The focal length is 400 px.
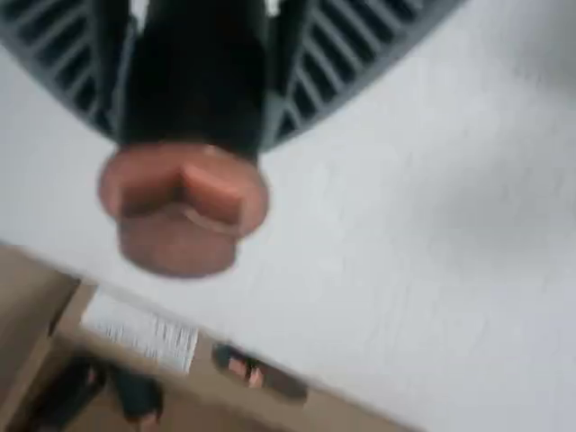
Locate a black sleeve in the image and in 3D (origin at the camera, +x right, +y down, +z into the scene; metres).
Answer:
[193, 81], at (-0.018, -0.024, 0.072)

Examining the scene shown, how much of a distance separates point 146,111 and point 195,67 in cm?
1.2

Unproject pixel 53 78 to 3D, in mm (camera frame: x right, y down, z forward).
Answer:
(-43, -24, 72)

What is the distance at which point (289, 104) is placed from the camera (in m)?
0.079

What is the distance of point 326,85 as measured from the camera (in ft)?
0.244

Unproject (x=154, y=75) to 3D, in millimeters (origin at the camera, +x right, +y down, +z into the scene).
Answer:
(-26, -25, 73)

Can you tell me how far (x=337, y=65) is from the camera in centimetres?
7.0

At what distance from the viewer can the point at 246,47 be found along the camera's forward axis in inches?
3.10

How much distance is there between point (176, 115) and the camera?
0.228 ft

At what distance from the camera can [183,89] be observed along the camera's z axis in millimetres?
71

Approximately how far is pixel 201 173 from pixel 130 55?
3.1cm

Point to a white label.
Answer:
(144,333)

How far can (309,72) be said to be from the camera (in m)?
0.072

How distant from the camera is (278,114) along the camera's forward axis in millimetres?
82
